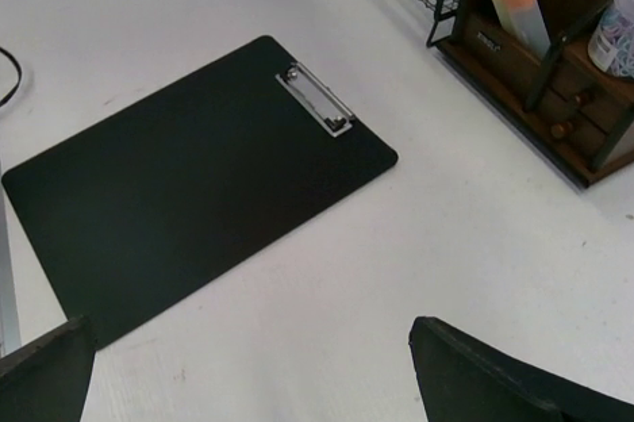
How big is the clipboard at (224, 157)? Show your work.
Actual span ~ 30.5 cm
Endpoints: (44, 266), (331, 94)
Span in the image = sqrt((331 - 44)**2 + (266 - 94)**2) = 335 px
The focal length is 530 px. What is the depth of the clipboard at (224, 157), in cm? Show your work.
Distance = focal length * actual span / span in the image = 530 * 30.5 / 335 = 48.3 cm
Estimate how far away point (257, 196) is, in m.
0.460
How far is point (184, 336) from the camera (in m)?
0.405
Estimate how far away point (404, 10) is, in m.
0.557
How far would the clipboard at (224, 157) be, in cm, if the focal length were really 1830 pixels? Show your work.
Distance = focal length * actual span / span in the image = 1830 * 30.5 / 335 = 166.6 cm
